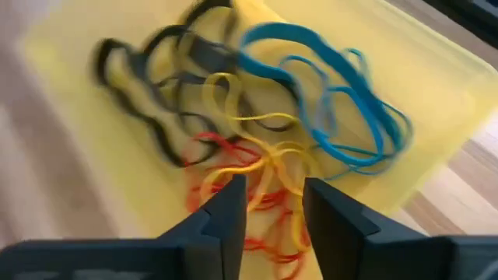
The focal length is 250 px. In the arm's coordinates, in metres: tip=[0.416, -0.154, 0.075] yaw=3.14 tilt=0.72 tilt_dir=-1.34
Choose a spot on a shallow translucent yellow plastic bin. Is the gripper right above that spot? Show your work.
Shallow translucent yellow plastic bin: pixel (434, 81)
Going straight down, the gripper lands at: (290, 202)
Offset right in the picture: about 0.112 m
Offset up in the picture: about 0.087 m
Picture right, in the arm's axes = (cos(yaw), sin(yaw)) = (cos(3.14), sin(3.14)) = (-1.000, 0.002)
Picture up, in the arm's axes = (-sin(yaw), cos(yaw)) = (-0.002, -1.000)
Move = offset right * picture right + offset up * picture up = 0.112 * (-1.000, 0.002) + 0.087 * (-0.002, -1.000) = (-0.112, -0.087) m
Goal = tip + move = (0.416, -0.154) + (-0.112, -0.087) = (0.304, -0.241) m
Distance to move = sqrt((-0.112)^2 + (-0.087)^2) = 0.142 m
Lined up (within 0.02 m)? 0.142 >= 0.02, so no
